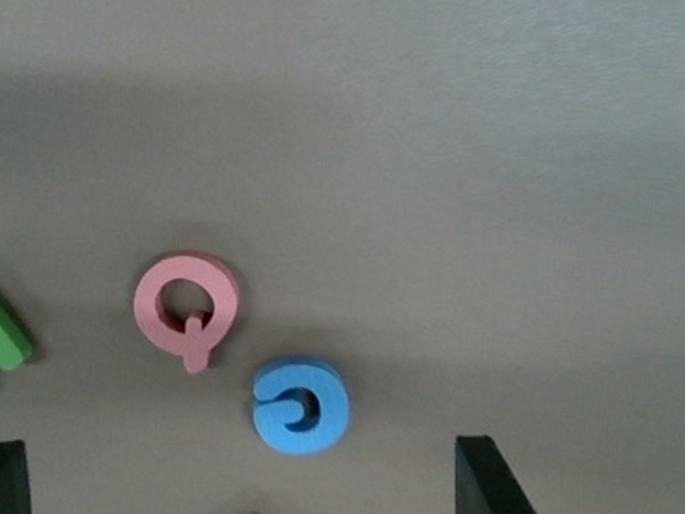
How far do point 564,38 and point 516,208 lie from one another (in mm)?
54

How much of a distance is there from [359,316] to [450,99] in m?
0.07

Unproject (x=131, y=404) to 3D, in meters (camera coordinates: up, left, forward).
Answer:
(-0.049, 0.071, 0.243)

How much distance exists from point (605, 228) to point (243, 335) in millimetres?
122

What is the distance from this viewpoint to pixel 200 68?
0.706 feet

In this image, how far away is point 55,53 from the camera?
21.1 cm

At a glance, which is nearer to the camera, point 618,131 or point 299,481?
point 618,131

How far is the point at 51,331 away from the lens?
0.767 feet

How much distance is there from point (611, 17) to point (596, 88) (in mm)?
22

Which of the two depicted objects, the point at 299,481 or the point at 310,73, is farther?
the point at 299,481

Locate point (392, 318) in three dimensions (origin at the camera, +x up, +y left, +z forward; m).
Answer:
(-0.020, -0.016, 0.241)

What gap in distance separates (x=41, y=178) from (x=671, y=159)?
199 mm

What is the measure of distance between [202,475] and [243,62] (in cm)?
13.9

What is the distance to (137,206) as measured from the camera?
225 mm

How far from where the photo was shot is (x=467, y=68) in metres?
0.22

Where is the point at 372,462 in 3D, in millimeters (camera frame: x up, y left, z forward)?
(-69, -10, 254)

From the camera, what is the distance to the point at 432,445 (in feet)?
0.83

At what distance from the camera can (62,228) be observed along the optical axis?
225 millimetres

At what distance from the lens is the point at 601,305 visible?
0.24 meters

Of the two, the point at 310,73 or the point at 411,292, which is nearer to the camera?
the point at 310,73

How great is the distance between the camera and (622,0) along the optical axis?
219 mm
